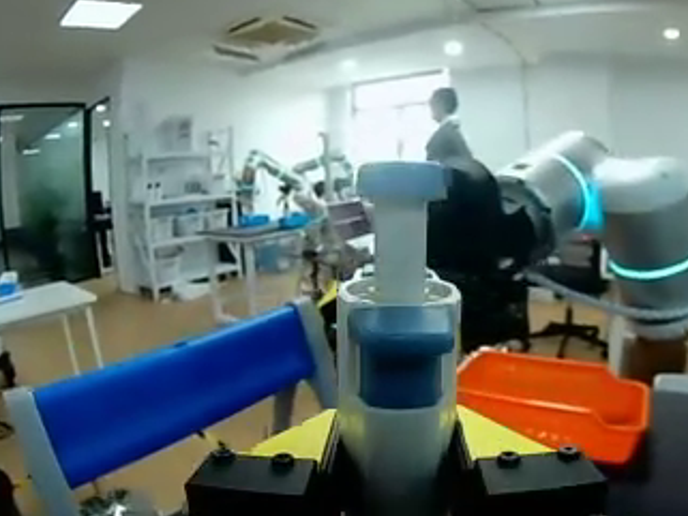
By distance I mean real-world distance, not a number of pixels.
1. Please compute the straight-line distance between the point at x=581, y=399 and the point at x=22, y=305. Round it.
Approx. 1.9 m.
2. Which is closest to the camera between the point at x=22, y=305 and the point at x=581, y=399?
The point at x=581, y=399.
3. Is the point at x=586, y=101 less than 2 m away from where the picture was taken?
No.
